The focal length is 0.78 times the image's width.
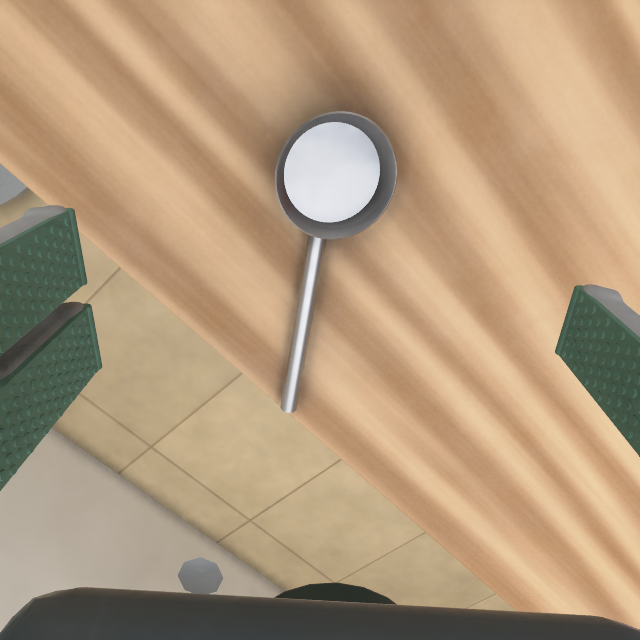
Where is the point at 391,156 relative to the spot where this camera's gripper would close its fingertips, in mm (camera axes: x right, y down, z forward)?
(29, -68, 49)

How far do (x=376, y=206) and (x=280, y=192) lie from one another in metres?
0.047

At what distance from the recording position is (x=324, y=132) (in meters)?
0.221

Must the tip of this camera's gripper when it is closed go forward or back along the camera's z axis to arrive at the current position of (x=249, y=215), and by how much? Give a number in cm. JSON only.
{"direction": "forward", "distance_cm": 7.8}

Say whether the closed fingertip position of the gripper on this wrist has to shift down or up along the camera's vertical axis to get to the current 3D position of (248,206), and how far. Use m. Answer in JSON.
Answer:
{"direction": "up", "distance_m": 0.052}

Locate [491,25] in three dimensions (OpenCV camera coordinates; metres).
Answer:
(0.072, -0.124, 0.214)

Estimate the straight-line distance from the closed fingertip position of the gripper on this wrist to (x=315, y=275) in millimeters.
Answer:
84

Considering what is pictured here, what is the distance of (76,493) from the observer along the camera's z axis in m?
1.234

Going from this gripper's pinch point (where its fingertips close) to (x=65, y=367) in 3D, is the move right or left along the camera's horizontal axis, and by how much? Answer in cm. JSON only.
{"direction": "left", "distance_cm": 8.4}

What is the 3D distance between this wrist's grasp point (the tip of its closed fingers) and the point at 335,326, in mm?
106

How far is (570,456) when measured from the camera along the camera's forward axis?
32.0 centimetres

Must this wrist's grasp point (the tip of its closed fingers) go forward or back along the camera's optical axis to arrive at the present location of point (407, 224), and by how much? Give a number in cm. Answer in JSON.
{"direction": "forward", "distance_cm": 7.8}

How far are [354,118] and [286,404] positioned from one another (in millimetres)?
161

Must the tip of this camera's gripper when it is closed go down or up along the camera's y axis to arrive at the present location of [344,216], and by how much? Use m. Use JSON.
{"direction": "up", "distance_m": 0.045}

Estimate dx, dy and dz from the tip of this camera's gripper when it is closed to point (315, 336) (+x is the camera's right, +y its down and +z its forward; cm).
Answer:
(-0.5, 1.4, 10.9)

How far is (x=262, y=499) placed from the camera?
1395 millimetres

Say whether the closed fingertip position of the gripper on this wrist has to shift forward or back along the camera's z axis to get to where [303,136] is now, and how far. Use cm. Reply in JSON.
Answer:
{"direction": "forward", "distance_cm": 4.5}

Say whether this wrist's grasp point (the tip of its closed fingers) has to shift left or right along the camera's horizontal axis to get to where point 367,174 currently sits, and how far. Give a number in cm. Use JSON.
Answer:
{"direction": "right", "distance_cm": 2.0}

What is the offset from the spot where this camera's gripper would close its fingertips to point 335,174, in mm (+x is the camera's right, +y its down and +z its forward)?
(5, -62, 56)

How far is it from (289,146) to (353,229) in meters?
0.048
